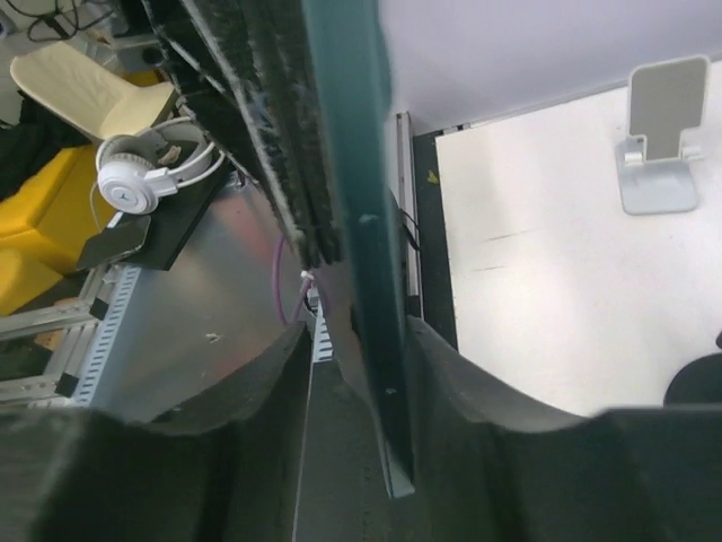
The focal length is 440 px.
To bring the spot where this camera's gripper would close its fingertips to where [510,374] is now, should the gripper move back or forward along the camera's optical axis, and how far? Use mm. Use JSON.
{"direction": "forward", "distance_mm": 274}

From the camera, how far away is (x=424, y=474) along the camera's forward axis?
0.362 feet

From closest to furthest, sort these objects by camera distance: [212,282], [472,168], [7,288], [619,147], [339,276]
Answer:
[339,276] < [619,147] < [472,168] < [212,282] < [7,288]

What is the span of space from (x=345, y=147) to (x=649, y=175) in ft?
1.69

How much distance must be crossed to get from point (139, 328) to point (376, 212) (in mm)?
649

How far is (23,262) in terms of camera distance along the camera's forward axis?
1906 mm

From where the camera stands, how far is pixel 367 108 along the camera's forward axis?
0.08 m

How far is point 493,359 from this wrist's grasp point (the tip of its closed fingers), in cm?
32.3

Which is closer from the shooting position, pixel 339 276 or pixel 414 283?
pixel 339 276

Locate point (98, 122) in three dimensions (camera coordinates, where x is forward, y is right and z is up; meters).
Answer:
(2.129, -1.288, 0.754)

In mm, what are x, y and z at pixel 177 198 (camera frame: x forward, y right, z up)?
(773, -326, 139)

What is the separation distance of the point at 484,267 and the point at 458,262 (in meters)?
0.03

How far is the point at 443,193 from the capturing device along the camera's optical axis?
588 mm

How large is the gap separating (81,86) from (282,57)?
253.3cm

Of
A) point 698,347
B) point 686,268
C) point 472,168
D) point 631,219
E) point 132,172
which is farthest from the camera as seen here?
point 132,172

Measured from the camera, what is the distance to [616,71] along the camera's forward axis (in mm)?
645

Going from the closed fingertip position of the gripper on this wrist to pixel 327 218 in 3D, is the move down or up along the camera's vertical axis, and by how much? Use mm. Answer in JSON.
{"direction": "up", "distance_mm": 30}

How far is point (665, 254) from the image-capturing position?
43.3 centimetres

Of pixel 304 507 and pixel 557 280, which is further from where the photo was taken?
pixel 557 280

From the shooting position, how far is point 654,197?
46.6 cm

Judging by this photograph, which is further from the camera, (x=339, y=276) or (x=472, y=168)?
(x=472, y=168)

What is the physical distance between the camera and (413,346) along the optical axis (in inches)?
4.80

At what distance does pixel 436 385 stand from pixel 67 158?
8.550 feet

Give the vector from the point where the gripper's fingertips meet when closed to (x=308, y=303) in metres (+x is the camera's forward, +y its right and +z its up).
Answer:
(0.406, -0.066, -0.015)

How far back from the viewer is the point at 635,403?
0.37 meters

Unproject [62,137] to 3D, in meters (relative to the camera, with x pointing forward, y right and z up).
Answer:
(2.260, -1.555, 0.725)

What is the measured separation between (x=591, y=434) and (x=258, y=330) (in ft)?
1.81
